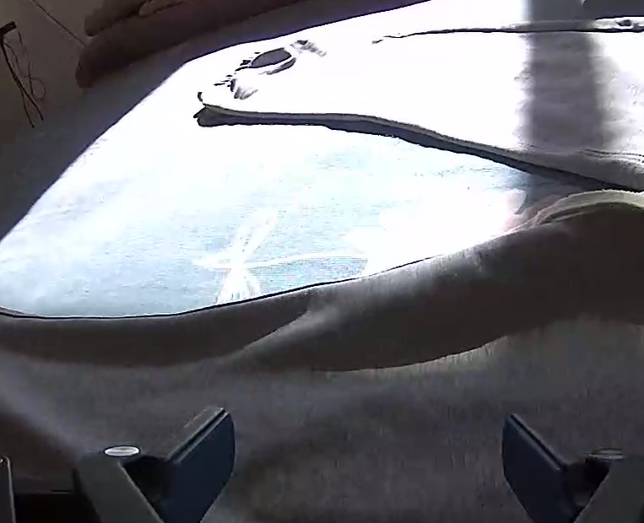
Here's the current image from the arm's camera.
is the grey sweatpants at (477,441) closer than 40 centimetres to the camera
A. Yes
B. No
A. Yes

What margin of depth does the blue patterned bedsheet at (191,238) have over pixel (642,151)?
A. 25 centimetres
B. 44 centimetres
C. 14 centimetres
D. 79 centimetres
C. 14 centimetres

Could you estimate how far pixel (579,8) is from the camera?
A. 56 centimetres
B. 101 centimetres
A. 56 centimetres

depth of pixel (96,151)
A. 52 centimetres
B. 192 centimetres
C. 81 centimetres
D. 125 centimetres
C. 81 centimetres

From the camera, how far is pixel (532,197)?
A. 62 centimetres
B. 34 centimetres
B. 34 centimetres

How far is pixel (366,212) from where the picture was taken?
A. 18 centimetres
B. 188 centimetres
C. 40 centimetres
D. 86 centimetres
C. 40 centimetres

